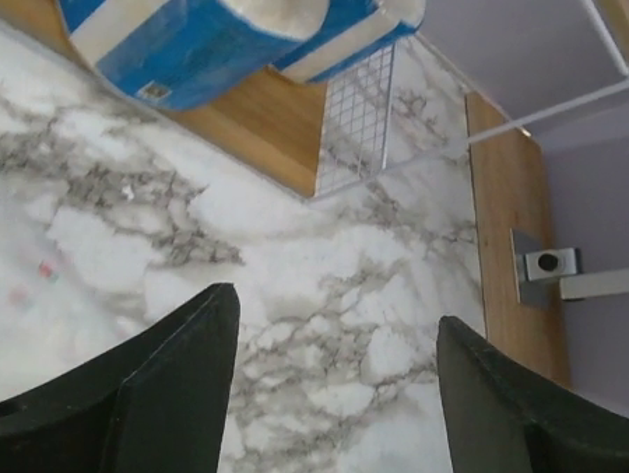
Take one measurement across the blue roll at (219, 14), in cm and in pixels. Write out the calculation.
Real span ≈ 13.9 cm
Endpoints: (62, 14), (324, 14)
Span in pixels = 324 - 62 = 262 px
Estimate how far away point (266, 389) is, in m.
0.37
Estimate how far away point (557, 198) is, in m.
0.86
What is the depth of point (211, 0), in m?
0.25
